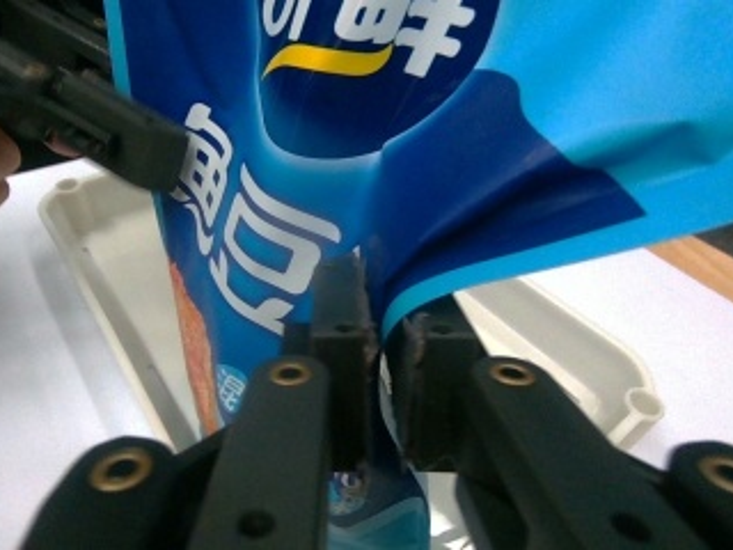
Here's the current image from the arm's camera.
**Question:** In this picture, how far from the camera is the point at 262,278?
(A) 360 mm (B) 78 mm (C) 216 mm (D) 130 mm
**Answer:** D

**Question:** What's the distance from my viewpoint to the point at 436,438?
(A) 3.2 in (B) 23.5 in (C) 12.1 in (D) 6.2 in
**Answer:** A

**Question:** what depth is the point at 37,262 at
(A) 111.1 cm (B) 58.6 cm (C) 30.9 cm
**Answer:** C

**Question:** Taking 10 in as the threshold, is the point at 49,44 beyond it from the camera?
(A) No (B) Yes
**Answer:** A

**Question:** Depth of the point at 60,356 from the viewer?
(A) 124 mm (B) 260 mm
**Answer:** B

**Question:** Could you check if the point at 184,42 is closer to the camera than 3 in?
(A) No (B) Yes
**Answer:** A

